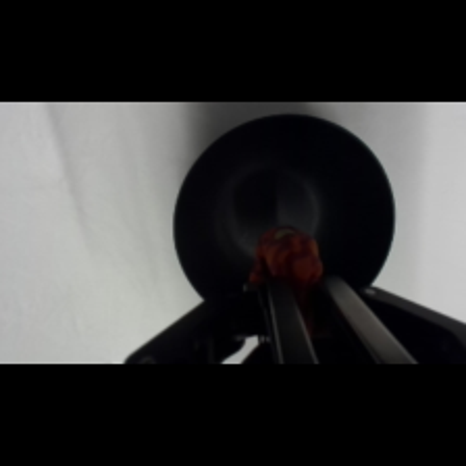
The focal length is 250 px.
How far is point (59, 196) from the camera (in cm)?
24.9
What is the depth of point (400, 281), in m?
0.276
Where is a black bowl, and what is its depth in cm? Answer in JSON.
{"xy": [311, 175], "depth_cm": 24.4}
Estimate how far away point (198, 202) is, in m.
0.223
